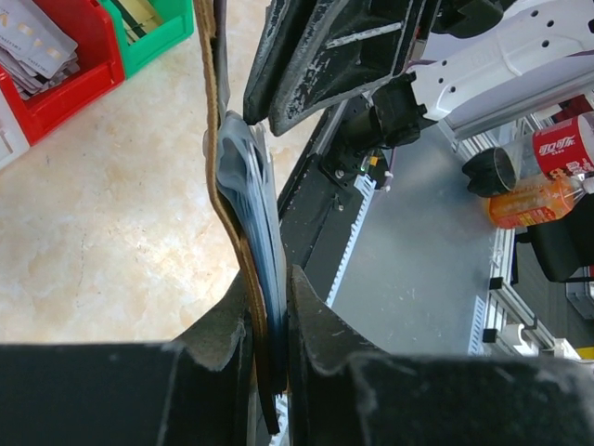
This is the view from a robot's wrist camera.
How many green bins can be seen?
There is one green bin.
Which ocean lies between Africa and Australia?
The Indian Ocean lies between Africa and Australia.
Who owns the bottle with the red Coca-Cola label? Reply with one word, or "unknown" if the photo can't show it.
Unknown
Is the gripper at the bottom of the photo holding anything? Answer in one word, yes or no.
Yes
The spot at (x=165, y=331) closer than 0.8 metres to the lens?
Yes.
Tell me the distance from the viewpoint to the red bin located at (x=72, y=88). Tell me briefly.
The camera is separated from the red bin located at (x=72, y=88) by 0.345 metres.
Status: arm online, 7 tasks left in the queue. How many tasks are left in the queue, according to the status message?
7 tasks
